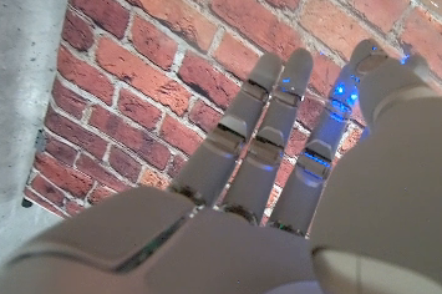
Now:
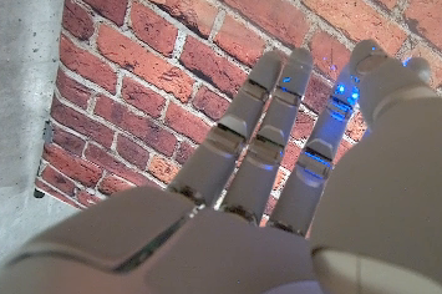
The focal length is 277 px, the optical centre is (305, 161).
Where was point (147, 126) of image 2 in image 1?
[142, 138]
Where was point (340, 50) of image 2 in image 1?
[335, 70]
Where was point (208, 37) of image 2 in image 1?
[207, 53]
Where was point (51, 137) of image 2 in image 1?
[43, 146]
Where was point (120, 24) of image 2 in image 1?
[120, 37]
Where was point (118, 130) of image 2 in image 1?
[112, 141]
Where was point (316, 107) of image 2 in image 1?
[310, 125]
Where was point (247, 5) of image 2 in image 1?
[246, 24]
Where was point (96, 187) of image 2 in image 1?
[86, 198]
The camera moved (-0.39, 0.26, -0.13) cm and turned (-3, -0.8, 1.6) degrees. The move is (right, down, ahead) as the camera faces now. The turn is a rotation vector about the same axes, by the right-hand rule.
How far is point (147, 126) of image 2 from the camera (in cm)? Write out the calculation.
Same point in image 1: (142, 138)
Lens distortion: small
With the camera's turn undone = (142, 138) rotated by (3, 0.8, -1.6) degrees = (146, 128)
Parallax in y = 128 − 126 = 2 px, too small to triangulate
Depth by eye ≈ 60.7 cm
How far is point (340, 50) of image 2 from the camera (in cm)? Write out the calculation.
Same point in image 1: (335, 70)
Lens distortion: small, but non-square pixels can throw off triangulation
Depth by eye ≈ 48.4 cm
